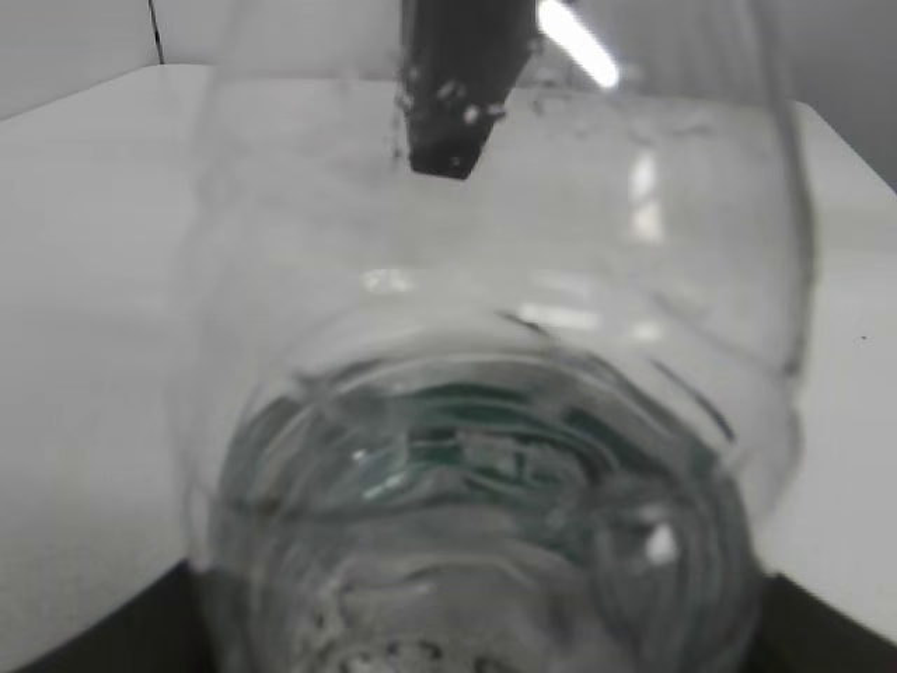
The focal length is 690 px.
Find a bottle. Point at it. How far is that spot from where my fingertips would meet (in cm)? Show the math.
Where the fingertips would meet: pixel (464, 517), depth ≈ 12.0 cm
Bottle: pixel (496, 262), depth ≈ 33.0 cm
Forward = object depth − fingertip depth = 33.0 − 12.0 = 21.0 cm
Right of the fingertips ≈ 2.0 cm
Down from the fingertips ≈ -6.0 cm
Straight-line distance = √(forward² + right² + down²) = √(21.0² + 2.0² + (-6.0)²) = 21.9 cm
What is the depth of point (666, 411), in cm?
23.9
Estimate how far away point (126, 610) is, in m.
0.078
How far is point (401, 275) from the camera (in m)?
0.312
